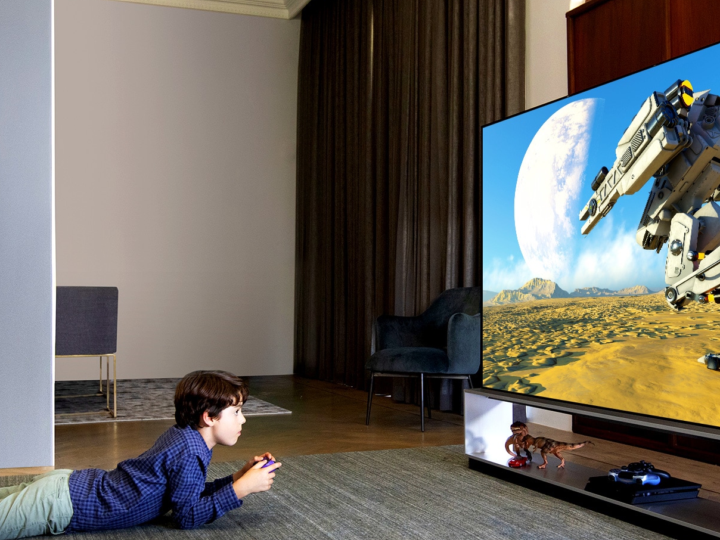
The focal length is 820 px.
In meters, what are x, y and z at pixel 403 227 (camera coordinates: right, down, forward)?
(0.28, -0.28, 5.34)

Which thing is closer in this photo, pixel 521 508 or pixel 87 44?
pixel 521 508

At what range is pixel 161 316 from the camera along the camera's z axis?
712cm

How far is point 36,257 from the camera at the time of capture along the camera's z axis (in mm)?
3164

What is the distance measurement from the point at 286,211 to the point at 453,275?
3200mm

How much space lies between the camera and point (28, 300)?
3152mm

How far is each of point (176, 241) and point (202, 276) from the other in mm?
384

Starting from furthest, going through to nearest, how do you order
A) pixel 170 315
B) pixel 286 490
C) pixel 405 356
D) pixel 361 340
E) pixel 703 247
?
1. pixel 170 315
2. pixel 361 340
3. pixel 405 356
4. pixel 286 490
5. pixel 703 247

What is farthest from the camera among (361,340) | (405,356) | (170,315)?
(170,315)

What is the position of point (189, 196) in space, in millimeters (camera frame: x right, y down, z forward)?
(-1496, -644, 7247)

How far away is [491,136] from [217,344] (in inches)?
182

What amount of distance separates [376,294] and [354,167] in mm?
1066

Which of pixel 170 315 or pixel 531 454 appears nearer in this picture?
pixel 531 454

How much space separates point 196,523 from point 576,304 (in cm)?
136

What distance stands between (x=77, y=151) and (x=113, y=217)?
62 cm

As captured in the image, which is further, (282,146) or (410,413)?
(282,146)

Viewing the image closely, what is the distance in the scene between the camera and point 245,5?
24.4ft

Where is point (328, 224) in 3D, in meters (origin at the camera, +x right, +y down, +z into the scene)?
(-0.26, -0.38, 6.86)

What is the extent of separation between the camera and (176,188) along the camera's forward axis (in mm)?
7206

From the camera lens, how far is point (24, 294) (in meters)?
3.15

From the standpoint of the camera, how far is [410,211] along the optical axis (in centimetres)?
533

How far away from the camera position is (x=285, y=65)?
7640 mm

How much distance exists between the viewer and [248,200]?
293 inches
